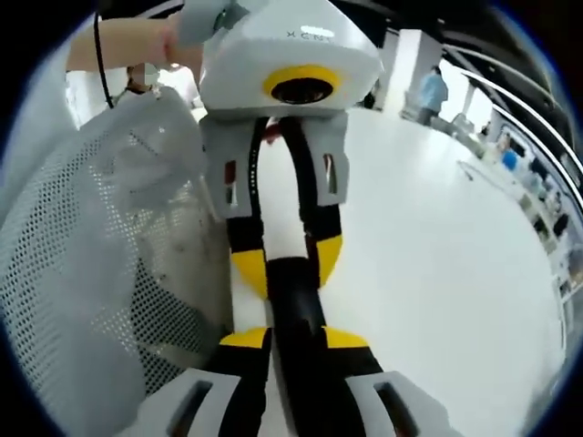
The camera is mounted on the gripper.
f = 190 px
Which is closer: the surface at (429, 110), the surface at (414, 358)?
surface at (414, 358)

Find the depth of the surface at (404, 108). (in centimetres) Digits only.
218.6

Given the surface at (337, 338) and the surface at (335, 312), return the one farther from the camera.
surface at (335, 312)

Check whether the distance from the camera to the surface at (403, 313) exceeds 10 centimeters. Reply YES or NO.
YES.

